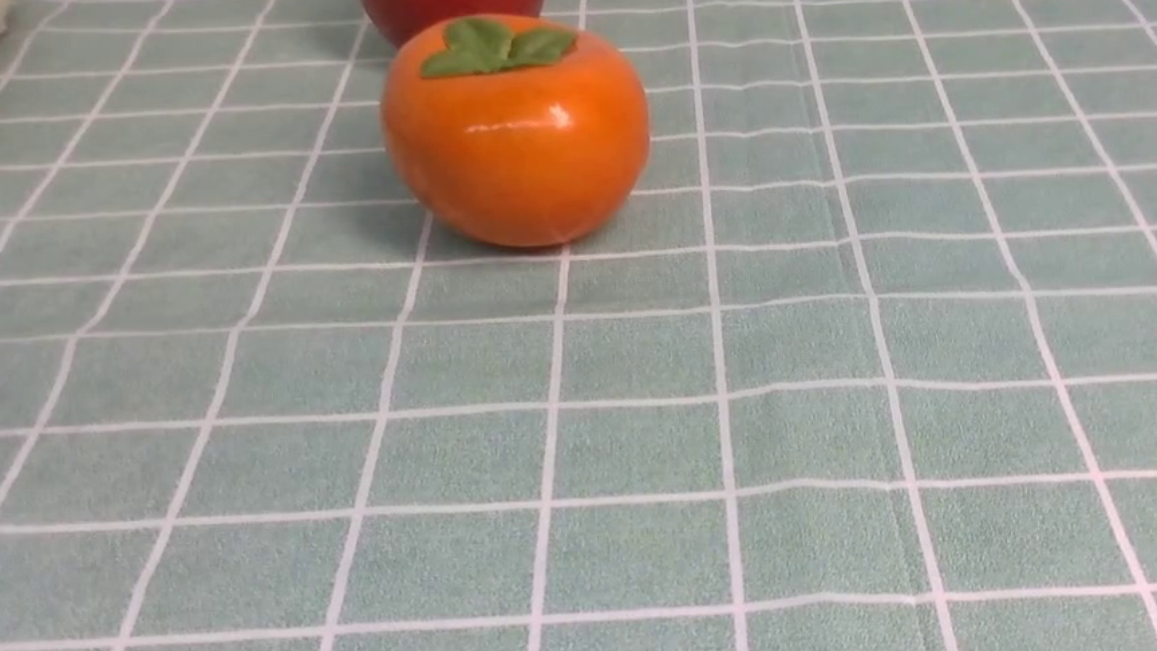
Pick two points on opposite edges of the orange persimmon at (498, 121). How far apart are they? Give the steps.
Real size ≈ 8.4 cm
Edge pixels: (380, 121), (648, 121)
Apparent size = 648 − 380 = 268 px
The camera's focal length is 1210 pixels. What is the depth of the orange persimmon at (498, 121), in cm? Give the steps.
Depth = focal length × real size ÷ apparent size = 1210 × 8.4 ÷ 268 = 37.9 cm
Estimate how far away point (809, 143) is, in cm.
46.8
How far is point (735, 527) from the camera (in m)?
0.320
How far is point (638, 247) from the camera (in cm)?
42.1
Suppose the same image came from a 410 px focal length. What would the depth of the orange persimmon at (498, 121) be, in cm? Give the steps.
Depth = focal length × real size ÷ apparent size = 410 × 8.4 ÷ 268 = 12.9 cm
